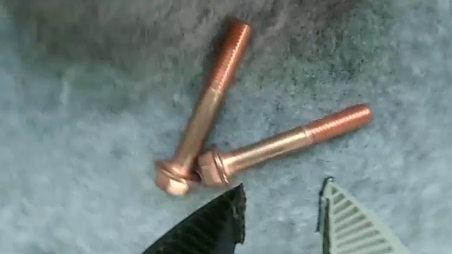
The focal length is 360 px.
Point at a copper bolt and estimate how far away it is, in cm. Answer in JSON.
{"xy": [177, 176], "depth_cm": 14.4}
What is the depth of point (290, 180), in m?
0.160
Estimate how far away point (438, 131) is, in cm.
16.0
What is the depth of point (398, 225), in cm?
16.9
